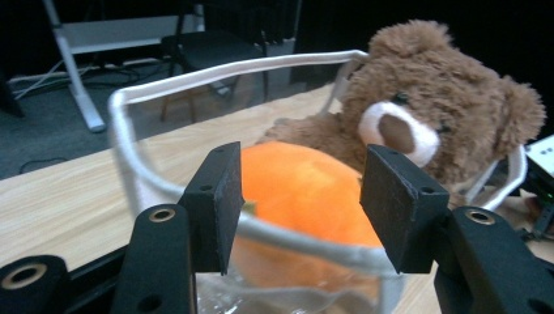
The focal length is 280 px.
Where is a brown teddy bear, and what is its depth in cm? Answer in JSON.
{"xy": [431, 106], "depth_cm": 20.5}
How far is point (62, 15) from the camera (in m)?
1.45
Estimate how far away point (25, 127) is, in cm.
136.3
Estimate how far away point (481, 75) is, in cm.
20.4
